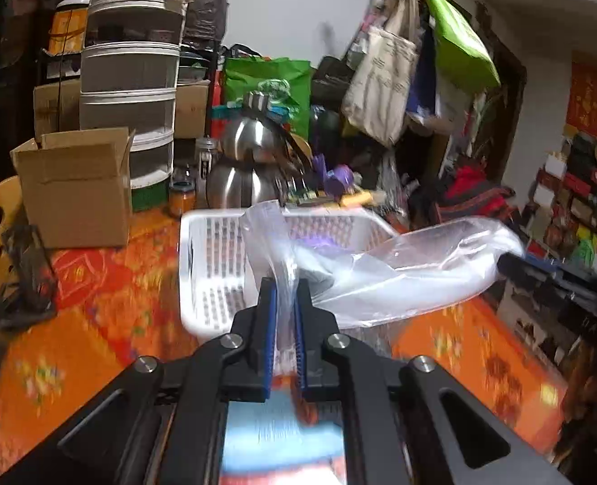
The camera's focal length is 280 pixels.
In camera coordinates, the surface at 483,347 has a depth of 15.0 inches.
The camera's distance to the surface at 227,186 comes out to 19.2 inches.
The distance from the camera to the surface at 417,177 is 41.9 inches.
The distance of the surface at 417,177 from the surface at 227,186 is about 34.1 inches.
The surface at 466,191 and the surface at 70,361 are 43.9 inches apart.
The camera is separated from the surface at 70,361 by 9.2 inches.
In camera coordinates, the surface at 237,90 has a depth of 39.2 inches.
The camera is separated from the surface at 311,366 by 3.1 inches.
